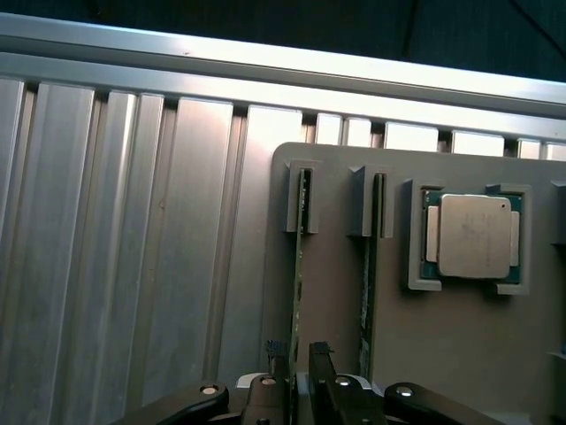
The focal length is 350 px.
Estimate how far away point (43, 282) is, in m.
0.191
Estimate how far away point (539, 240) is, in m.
0.193
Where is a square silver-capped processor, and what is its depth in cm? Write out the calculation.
Pixel: (474, 232)
Endpoints: (473, 278), (476, 196)
Size in the image = √((476 - 473)² + (278 - 196)²) = 82 px
Physical size ≈ 4.2 cm
Distance = focal length × physical size / size in the image = 350 × 4.2 / 82 = 17.9 cm
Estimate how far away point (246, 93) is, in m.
0.200
